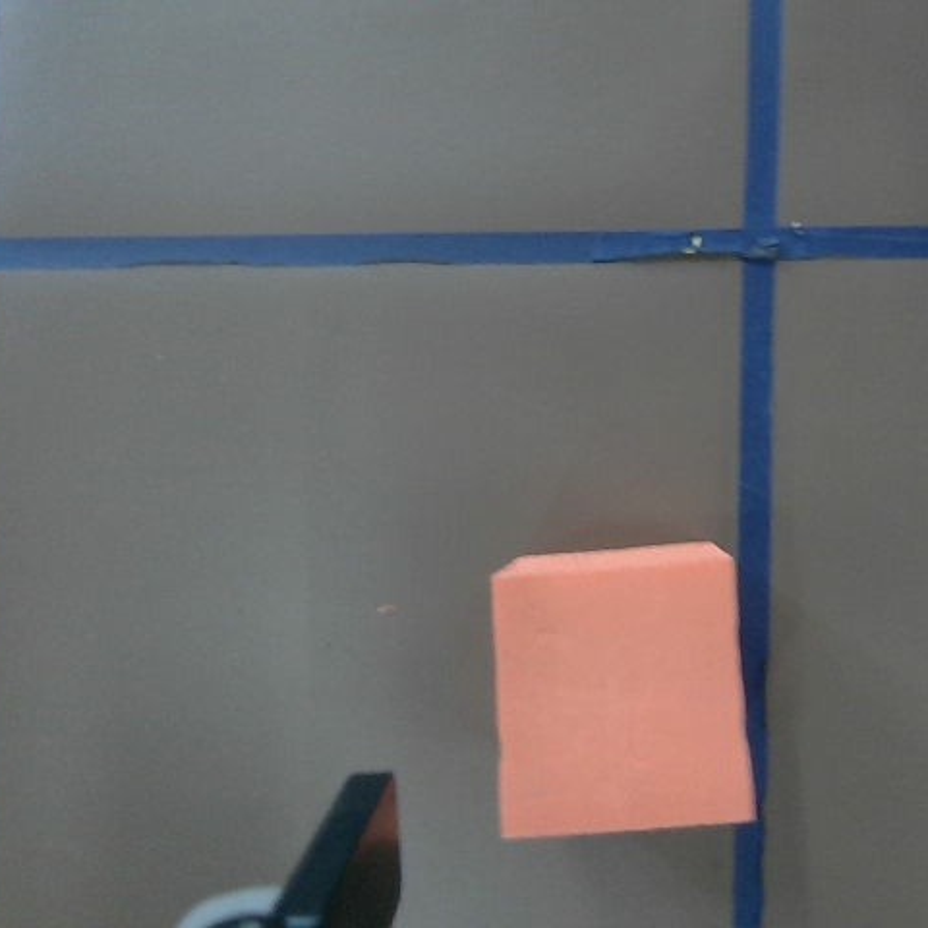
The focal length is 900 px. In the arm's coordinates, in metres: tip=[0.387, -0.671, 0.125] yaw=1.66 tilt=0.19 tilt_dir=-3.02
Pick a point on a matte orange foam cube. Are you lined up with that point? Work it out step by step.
Matte orange foam cube: pixel (617, 642)
Spot straight below the gripper: (652, 731)
Error right in the image ≈ -0.008 m
Error up in the image ≈ 0.021 m
Image right, in the arm's axes = (cos(yaw), sin(yaw)) = (cos(1.66), sin(1.66)) = (-0.089, 0.996)
Image up, in the arm's axes = (-sin(yaw), cos(yaw)) = (-0.996, -0.089)
Move = error right × image right + error up × image up = -0.008 × (-0.089, 0.996) + 0.021 × (-0.996, -0.089) = (-0.020, -0.010) m
Goal = tip + move = (0.387, -0.671) + (-0.020, -0.010) = (0.367, -0.681) m
Length of the move = √((-0.020)² + (-0.010)²) = 0.022 m
Lined up (within 0.02 m)? 0.022 ≥ 0.02, so no
